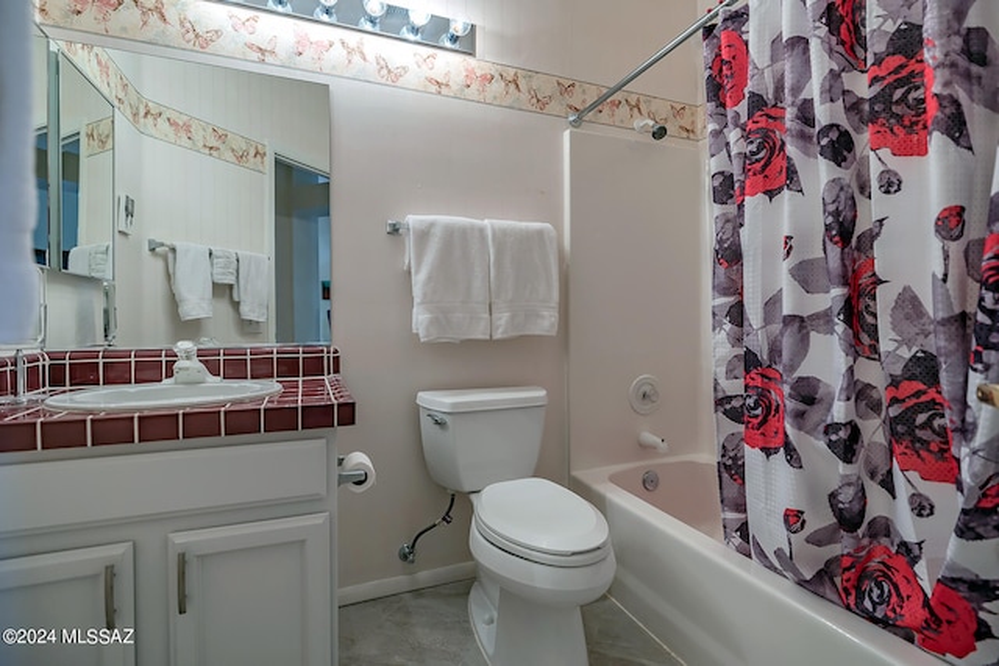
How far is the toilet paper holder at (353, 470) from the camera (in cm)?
115.9
